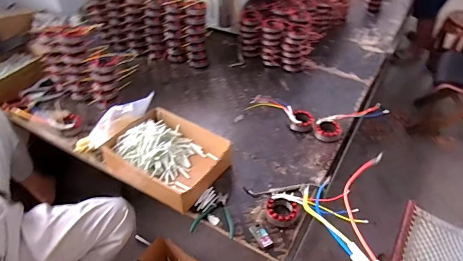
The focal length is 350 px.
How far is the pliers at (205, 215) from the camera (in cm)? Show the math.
Edges: (189, 229), (234, 229)
Actual size across the view ≈ 12.4 cm
Size in pixels = 234 - 189 = 45 px
Depth = focal length × actual size / size in pixels = 350 × 12.4 / 45 = 96.4 cm
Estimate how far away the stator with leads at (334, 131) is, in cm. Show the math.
Edges: (313, 132), (389, 112)
Actual size across the view ≈ 27.7 cm
Size in pixels = √((389 - 313)² + (132 - 112)²) = 79 px
Depth = focal length × actual size / size in pixels = 350 × 27.7 / 79 = 122.7 cm
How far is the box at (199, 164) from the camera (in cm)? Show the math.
Edges: (119, 130), (214, 181)
Actual size across the view ≈ 33.4 cm
Size in pixels = √((214 - 119)² + (181 - 130)²) = 108 px
Depth = focal length × actual size / size in pixels = 350 × 33.4 / 108 = 108.2 cm
